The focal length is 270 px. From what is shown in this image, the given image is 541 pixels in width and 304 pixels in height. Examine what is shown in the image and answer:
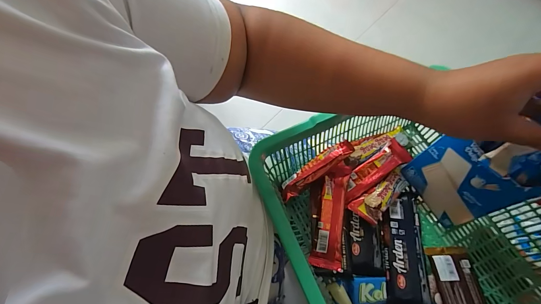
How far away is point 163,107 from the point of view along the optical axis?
6.93 inches

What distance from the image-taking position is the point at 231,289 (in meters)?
0.216

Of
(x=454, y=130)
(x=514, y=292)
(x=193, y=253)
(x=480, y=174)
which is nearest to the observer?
(x=193, y=253)

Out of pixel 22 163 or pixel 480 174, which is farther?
pixel 480 174

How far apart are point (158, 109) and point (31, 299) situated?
0.114 meters

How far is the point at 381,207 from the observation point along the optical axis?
415 mm

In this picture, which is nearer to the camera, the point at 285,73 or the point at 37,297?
the point at 37,297

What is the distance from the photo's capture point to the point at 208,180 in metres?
0.202

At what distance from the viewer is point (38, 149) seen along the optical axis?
0.132 m

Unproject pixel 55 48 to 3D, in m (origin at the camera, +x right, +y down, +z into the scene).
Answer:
(-0.111, -0.053, 0.140)

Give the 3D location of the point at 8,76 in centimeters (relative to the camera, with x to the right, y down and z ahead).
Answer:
(-12.6, -3.6, 13.1)

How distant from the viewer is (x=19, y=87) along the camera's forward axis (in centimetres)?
13.3

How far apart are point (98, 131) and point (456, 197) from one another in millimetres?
420

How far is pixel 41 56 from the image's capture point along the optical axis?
0.449ft

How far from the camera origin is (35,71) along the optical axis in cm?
13.6

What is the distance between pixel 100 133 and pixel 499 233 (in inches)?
21.12

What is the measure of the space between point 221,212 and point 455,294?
1.200ft

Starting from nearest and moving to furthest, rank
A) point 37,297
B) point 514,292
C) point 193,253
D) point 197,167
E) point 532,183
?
point 37,297 < point 193,253 < point 197,167 < point 532,183 < point 514,292

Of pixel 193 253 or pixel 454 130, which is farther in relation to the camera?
pixel 454 130

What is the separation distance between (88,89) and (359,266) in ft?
1.315

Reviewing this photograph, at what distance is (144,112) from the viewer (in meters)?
0.172

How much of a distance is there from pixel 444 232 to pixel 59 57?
0.507 metres

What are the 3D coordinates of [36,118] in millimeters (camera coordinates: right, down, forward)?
(-116, -16, 135)
